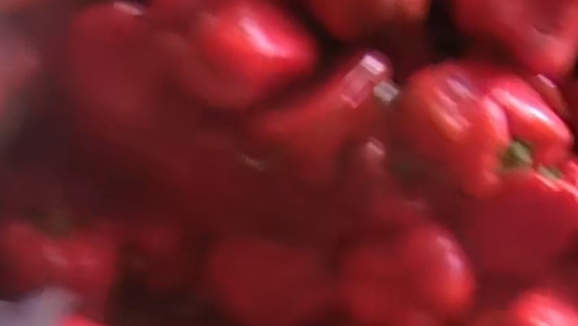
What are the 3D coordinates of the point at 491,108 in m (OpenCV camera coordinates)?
(0.129, -0.034, 0.496)

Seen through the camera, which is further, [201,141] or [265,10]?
[201,141]

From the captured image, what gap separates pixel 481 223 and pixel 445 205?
0.03 meters

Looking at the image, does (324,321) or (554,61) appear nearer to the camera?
(554,61)

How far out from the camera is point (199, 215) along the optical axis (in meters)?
0.62

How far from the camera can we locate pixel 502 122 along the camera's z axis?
49.5 centimetres

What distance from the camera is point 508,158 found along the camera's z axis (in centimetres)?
51.1

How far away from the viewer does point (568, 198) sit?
552 millimetres

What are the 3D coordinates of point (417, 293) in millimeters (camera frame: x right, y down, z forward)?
(96, 97, 580)

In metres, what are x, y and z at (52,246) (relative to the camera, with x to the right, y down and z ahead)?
(-0.181, 0.065, 0.609)

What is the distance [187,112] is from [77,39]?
9.6 centimetres

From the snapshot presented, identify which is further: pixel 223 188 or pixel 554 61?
pixel 223 188

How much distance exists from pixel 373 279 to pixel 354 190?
73 mm

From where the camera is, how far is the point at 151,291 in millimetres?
621

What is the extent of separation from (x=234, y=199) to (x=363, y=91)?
0.14 meters

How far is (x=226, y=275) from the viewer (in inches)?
24.41

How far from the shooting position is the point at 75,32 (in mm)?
560

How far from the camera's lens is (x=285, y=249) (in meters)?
0.61

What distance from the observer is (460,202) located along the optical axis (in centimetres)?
58.9

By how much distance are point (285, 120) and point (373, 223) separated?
4.21 inches

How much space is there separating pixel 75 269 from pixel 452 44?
33.6cm
